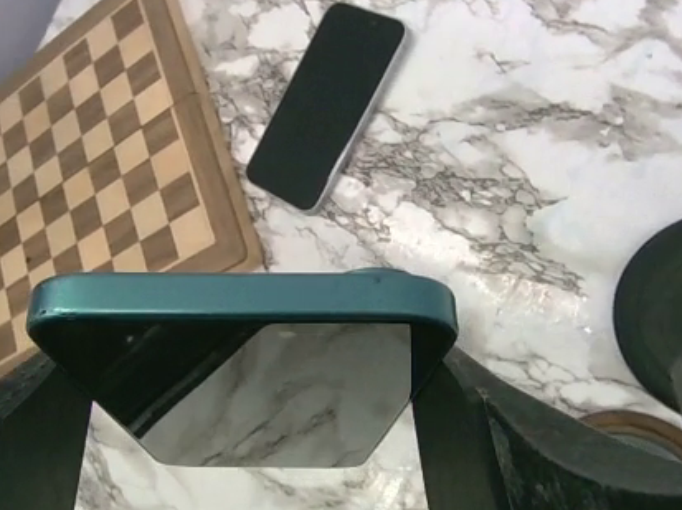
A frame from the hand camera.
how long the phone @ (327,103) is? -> ~0.144 m
